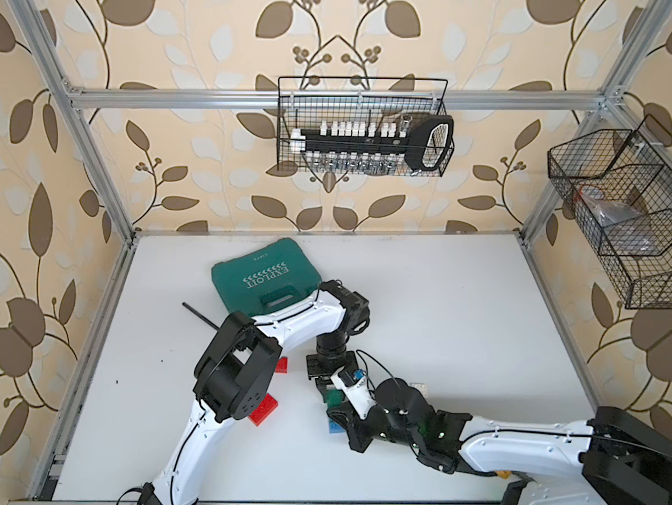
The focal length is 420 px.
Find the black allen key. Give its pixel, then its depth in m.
(213, 325), 1.035 m
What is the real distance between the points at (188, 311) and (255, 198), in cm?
35.9
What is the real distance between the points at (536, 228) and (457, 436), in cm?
83.4
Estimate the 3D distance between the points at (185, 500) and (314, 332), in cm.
32.2
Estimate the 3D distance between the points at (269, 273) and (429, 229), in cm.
51.4
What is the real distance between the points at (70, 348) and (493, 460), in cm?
91.9
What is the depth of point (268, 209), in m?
1.196
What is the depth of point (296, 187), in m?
1.141
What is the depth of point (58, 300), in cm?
94.3
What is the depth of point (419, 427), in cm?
64.4
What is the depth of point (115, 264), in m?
1.228
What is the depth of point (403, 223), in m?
1.238
